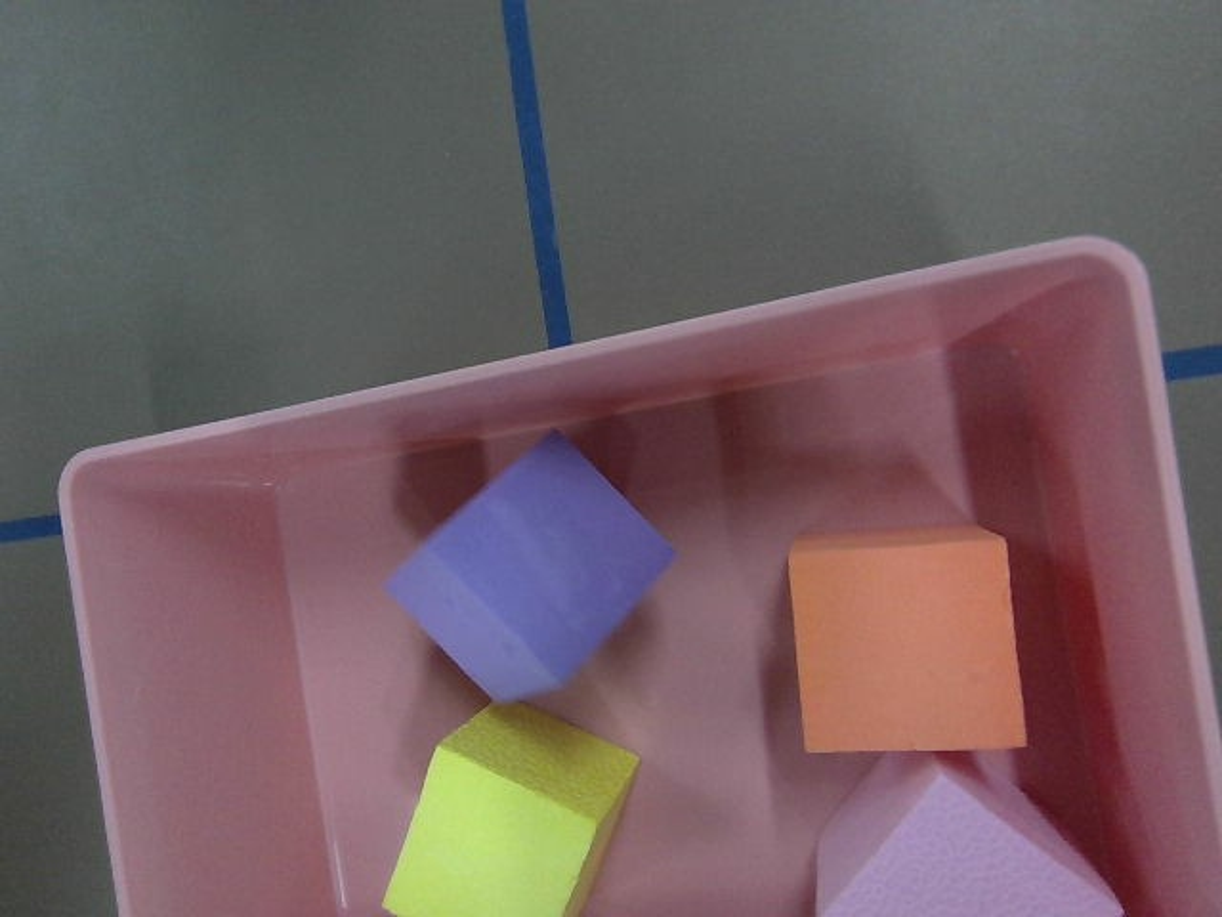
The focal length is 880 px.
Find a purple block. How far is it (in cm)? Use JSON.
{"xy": [527, 577], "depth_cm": 28.8}
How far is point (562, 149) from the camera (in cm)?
34.9
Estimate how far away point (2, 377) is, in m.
0.416
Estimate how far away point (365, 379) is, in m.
0.370
